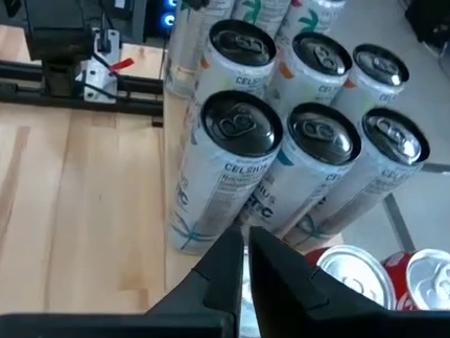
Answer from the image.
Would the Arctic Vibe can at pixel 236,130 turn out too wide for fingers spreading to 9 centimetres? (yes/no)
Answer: No
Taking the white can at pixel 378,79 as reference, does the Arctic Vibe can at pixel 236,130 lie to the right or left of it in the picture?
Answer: left
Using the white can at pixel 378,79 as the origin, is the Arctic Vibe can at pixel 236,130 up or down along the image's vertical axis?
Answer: down
